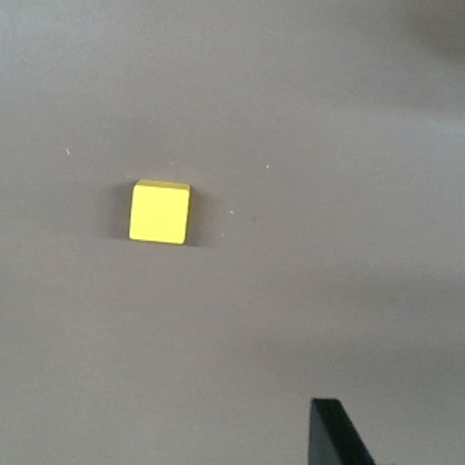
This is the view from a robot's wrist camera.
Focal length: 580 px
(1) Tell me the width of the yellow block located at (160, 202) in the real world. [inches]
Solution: 1.9 inches, roughly.
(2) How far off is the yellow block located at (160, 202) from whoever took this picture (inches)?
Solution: About 20.3 inches from the camera.
